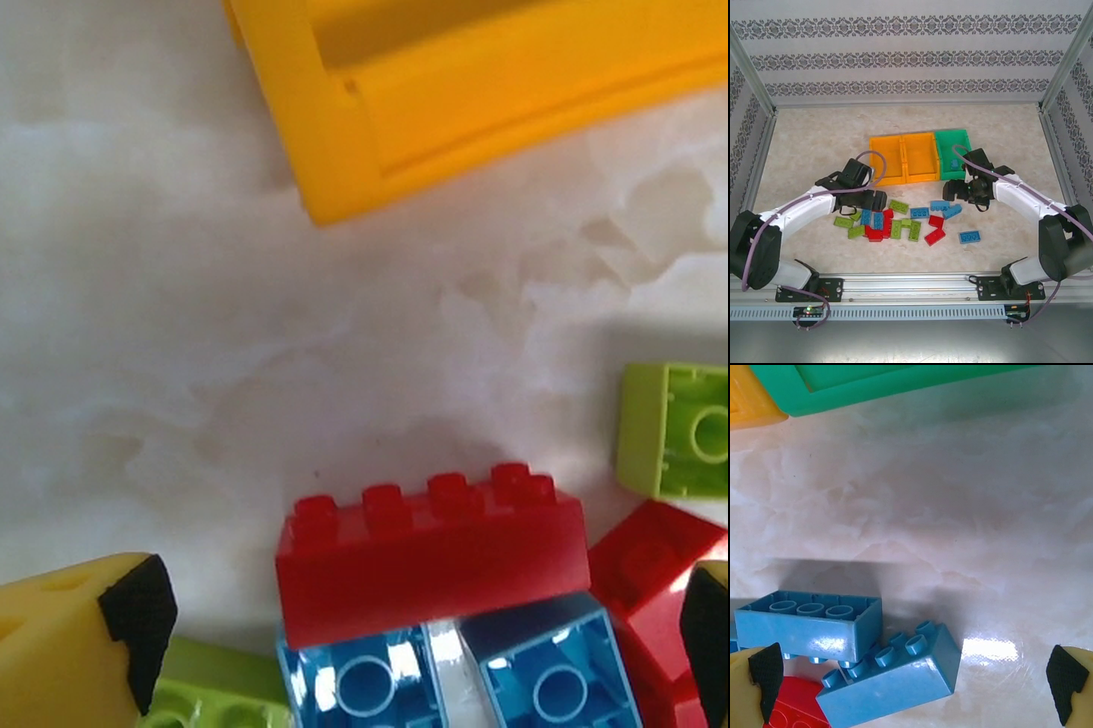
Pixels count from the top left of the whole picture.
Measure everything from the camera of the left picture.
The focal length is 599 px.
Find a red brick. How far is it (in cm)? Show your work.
Location: (431, 553)
Endpoints: (279, 577), (584, 523)
Size in pixels = √((584 - 279)² + (577 - 523)²) = 310 px
True size ≈ 6.4 cm
Depth = focal length × true size / size in pixels = 599 × 6.4 / 310 = 12.4 cm
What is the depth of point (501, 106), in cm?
11.5
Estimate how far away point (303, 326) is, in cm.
14.6
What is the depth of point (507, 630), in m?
0.138
